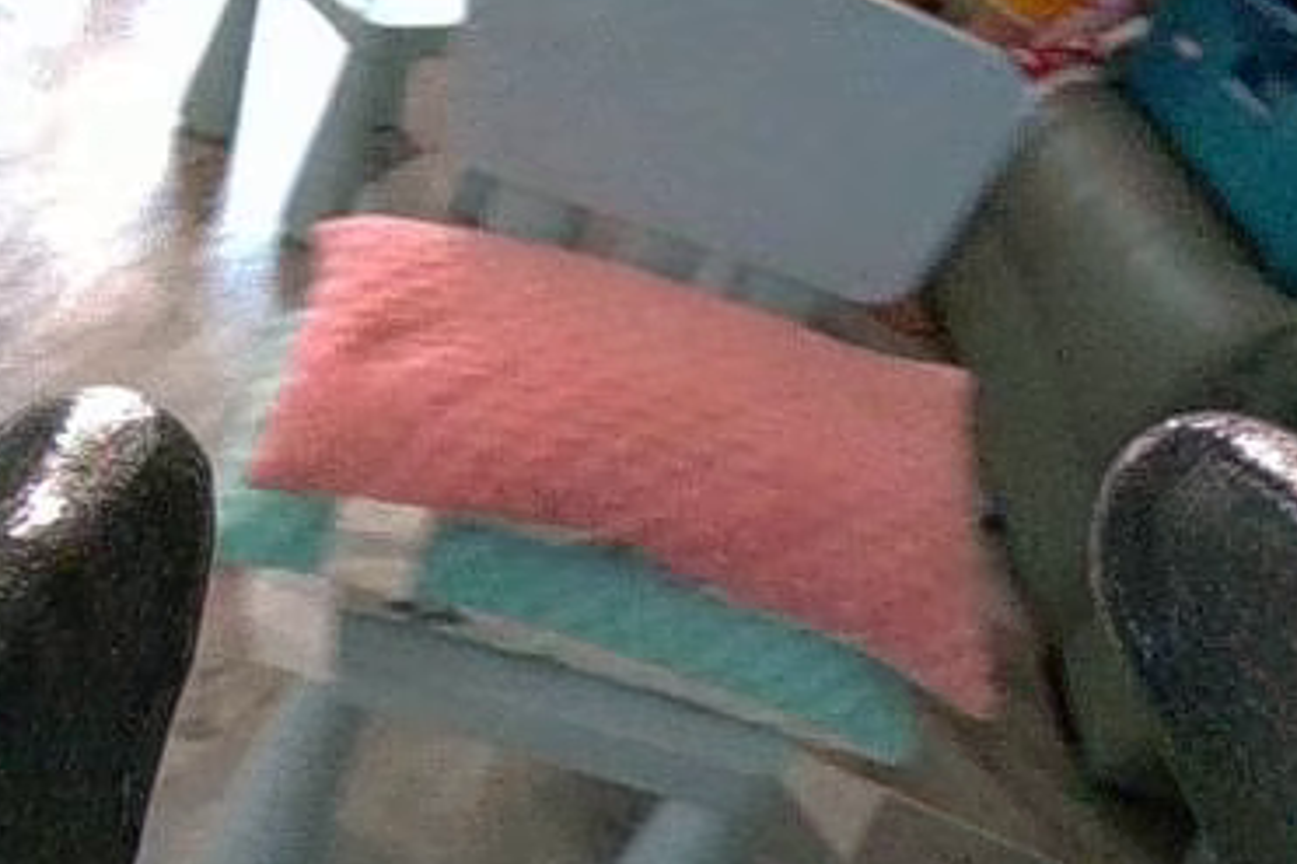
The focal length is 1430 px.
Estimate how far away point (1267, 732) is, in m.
0.084
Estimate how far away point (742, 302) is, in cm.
98.7
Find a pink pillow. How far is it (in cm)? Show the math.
Location: (484, 376)
Edge pixels: (304, 329), (977, 545)
Apparent size = √((977 − 304)² + (545 − 329)²) = 707 px
Actual size ≈ 40.6 cm
Depth = focal length × actual size / apparent size = 1430 × 40.6 / 707 = 82.1 cm
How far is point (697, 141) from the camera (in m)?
0.925
